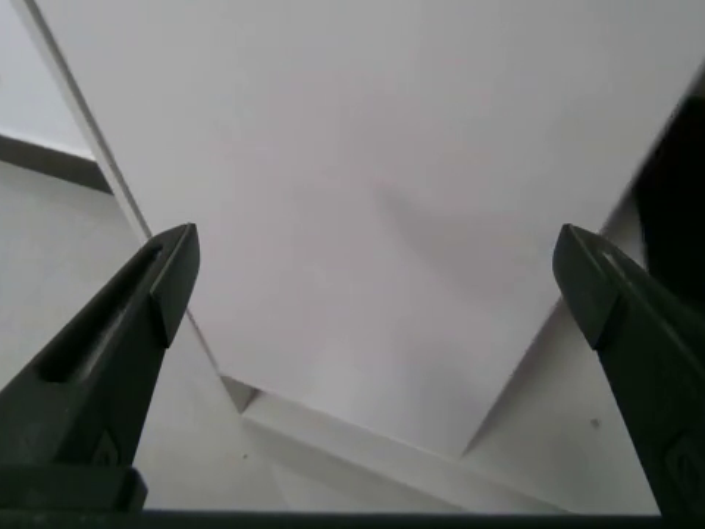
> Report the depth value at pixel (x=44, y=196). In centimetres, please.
88.0 cm.
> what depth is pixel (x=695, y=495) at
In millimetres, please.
77 mm.
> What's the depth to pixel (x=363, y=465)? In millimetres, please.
612 mm.
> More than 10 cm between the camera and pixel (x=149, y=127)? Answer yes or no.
Yes.
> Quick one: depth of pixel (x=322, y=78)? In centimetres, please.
21.0 cm.
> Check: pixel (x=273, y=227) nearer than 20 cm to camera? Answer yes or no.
No.
